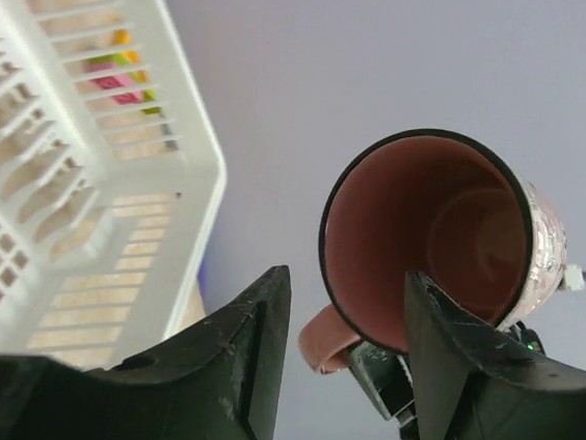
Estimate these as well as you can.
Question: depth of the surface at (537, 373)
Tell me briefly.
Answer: The z-distance from the camera to the surface at (537, 373) is 6 cm.

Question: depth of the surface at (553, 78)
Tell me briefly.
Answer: The z-distance from the camera to the surface at (553, 78) is 65 cm.

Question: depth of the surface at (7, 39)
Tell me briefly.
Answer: The z-distance from the camera to the surface at (7, 39) is 43 cm.

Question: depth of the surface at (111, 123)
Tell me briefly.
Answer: The z-distance from the camera to the surface at (111, 123) is 50 cm.

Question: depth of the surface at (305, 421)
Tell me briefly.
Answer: The z-distance from the camera to the surface at (305, 421) is 90 cm.

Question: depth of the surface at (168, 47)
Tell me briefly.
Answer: The z-distance from the camera to the surface at (168, 47) is 45 cm.

